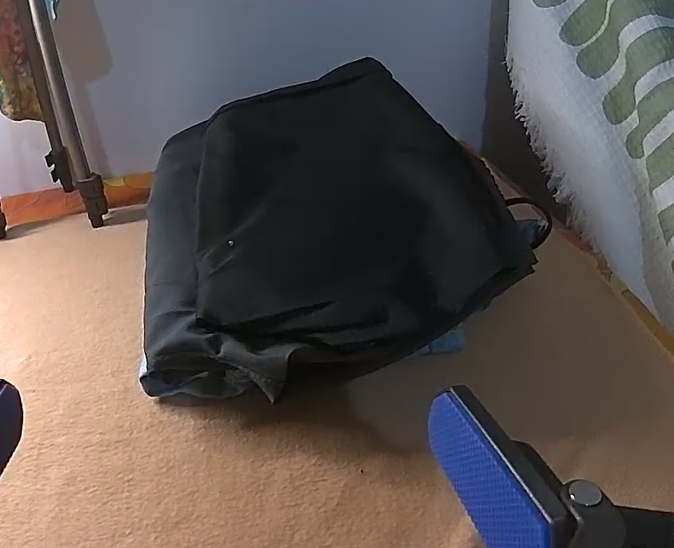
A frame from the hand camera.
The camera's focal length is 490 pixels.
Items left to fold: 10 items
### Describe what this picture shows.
A folded pile of dark fabric lies on a tan, carpet-like surface, with metal legs at the left, a green and white patterned cloth at the right, and parts of a gripper at the lower edges.

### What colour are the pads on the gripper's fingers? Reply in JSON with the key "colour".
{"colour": "blue"}

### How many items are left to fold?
There are 10 items left to fold.

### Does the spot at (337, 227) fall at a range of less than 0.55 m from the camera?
yes

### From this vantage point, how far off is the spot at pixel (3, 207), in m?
0.480 m

